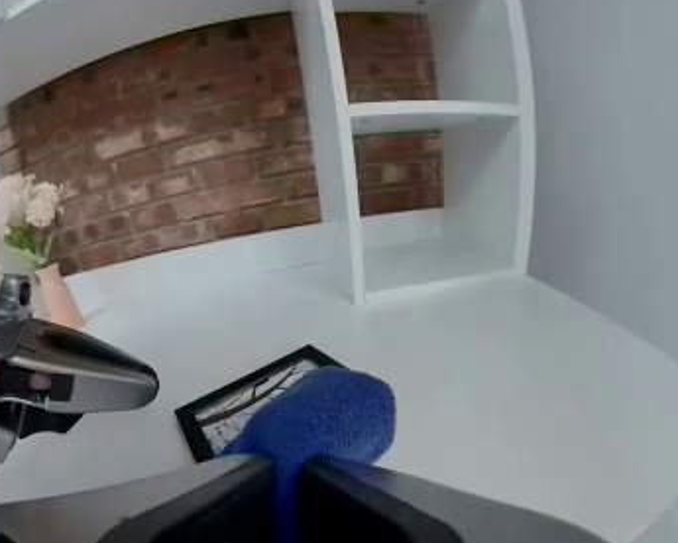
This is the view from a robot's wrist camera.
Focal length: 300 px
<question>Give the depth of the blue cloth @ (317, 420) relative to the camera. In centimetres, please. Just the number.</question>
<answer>10.3</answer>
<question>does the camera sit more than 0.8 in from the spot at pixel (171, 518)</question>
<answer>Yes.</answer>
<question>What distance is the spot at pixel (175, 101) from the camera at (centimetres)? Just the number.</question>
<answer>53.9</answer>
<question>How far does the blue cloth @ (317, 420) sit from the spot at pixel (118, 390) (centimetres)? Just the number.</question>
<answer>14.6</answer>
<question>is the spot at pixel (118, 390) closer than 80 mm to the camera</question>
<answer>No.</answer>
